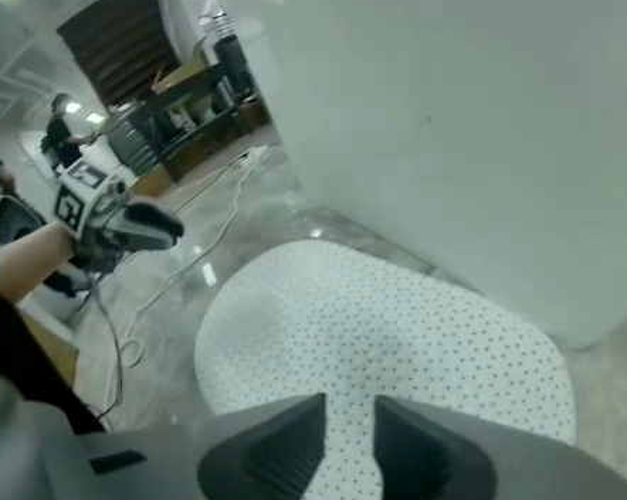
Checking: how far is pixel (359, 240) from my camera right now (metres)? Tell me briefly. Close to 0.444 m.
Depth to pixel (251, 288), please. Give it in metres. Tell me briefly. Maybe 0.463 m.
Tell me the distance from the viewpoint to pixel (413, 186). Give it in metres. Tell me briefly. That's 0.268 m.
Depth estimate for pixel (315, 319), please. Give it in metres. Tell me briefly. It's 0.341 m away.
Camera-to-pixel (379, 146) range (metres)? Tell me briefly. 0.280 m or so.
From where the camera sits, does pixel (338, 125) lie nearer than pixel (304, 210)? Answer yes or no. yes
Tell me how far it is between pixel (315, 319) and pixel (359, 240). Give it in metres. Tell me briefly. My estimate is 0.195 m.
